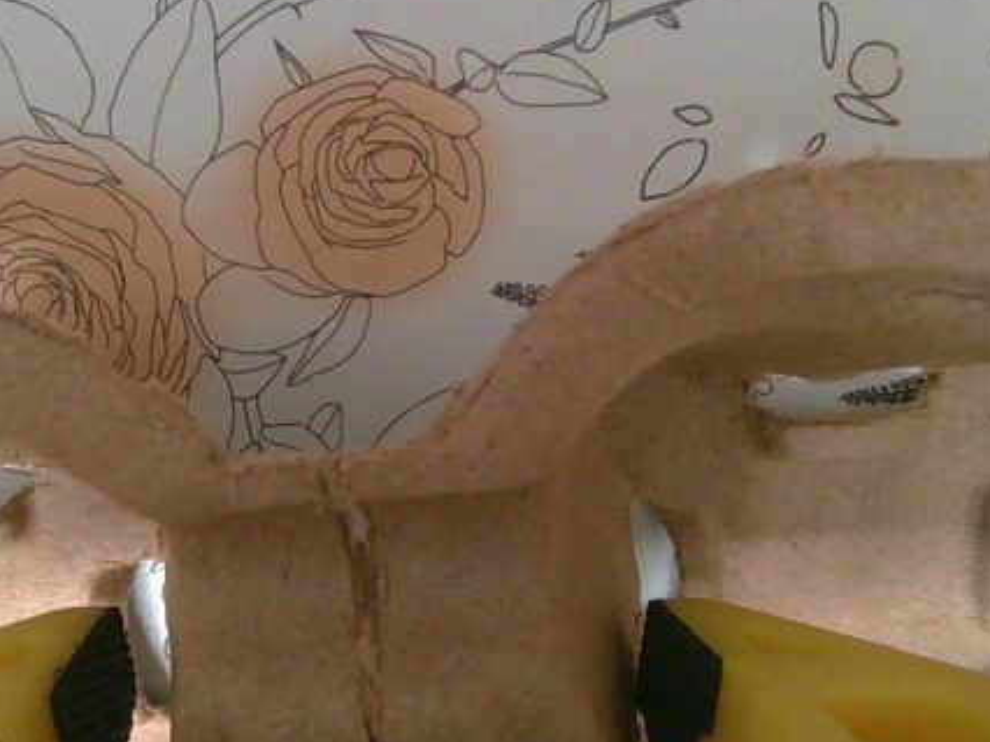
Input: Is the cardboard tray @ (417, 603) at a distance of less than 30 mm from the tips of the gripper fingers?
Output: Yes.
